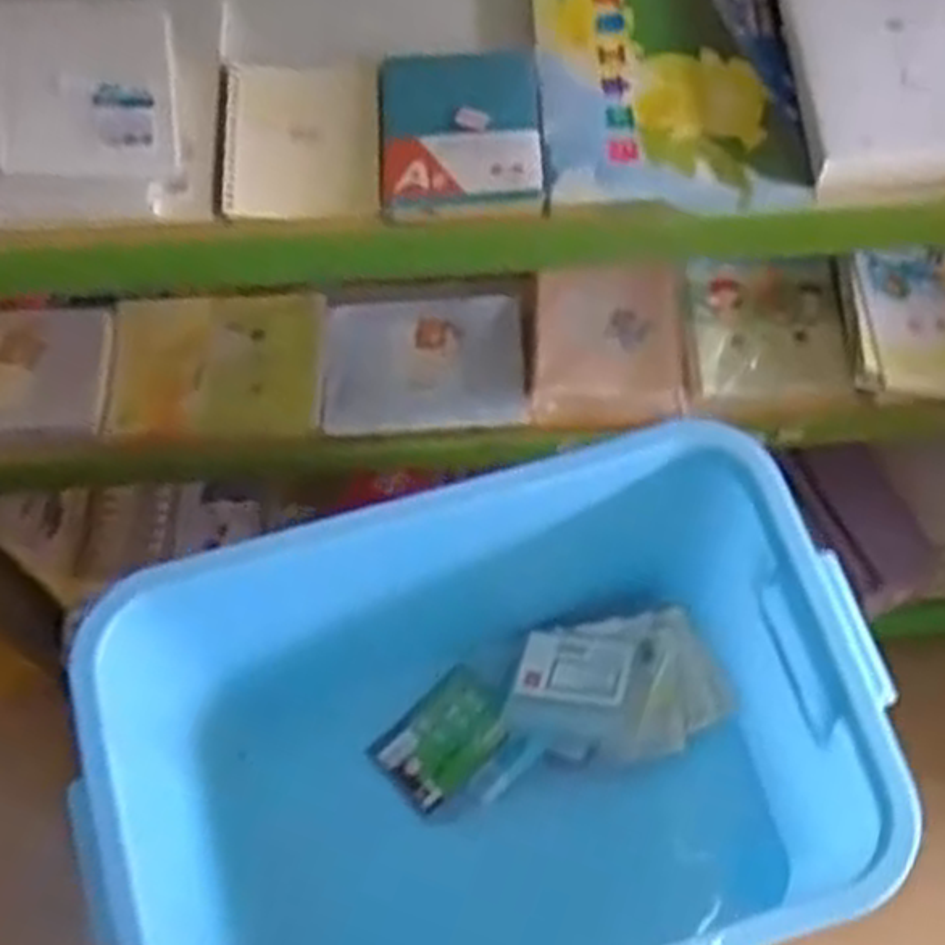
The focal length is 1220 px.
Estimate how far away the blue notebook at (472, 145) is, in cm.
88.1
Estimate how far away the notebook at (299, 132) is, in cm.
88.1
